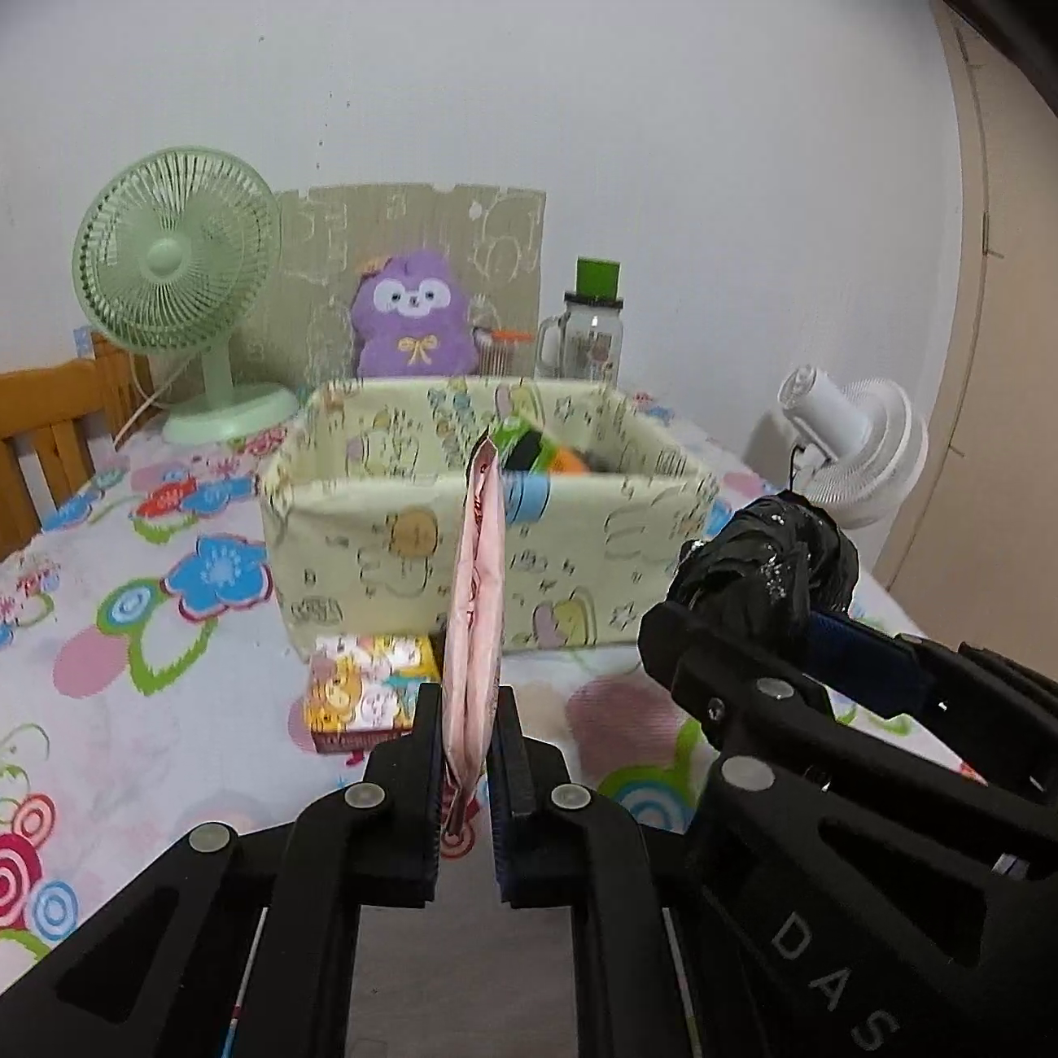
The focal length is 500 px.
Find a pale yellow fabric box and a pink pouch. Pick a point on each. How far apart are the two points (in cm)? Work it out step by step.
Pale yellow fabric box: at (361, 490), depth ≈ 18.1 cm
Pink pouch: at (474, 633), depth ≈ 9.6 cm
Difference in the image plane ≈ 5.7 cm
Depth difference = 18.1 - 9.6 = 8.5 cm
Total distance = sqrt(difference in the image plane^2 + depth difference^2) = sqrt(5.7^2 + 8.5^2) = 10.2 cm
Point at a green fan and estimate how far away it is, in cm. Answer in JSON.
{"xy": [176, 247], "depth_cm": 32.2}
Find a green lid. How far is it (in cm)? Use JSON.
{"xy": [596, 277], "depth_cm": 49.1}
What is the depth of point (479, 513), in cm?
10.9
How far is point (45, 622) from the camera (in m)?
0.25
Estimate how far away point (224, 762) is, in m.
0.19
